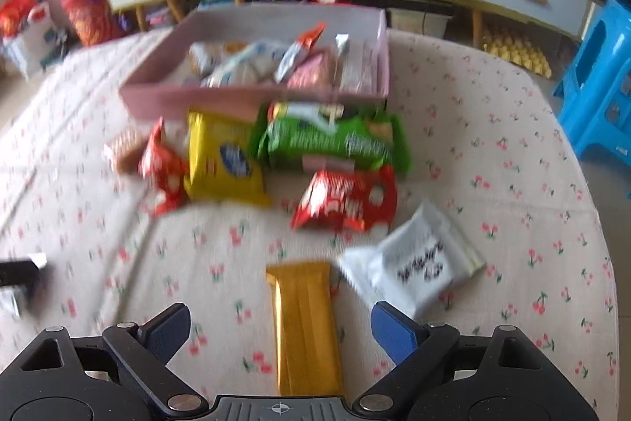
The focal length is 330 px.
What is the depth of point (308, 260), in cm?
21.4
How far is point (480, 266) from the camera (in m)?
0.192
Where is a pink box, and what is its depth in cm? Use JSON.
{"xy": [150, 98], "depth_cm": 28.0}
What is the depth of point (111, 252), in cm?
23.0
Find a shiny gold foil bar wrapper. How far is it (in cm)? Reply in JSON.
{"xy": [308, 362], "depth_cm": 17.0}
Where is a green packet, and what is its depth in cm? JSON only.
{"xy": [291, 134], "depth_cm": 22.1}
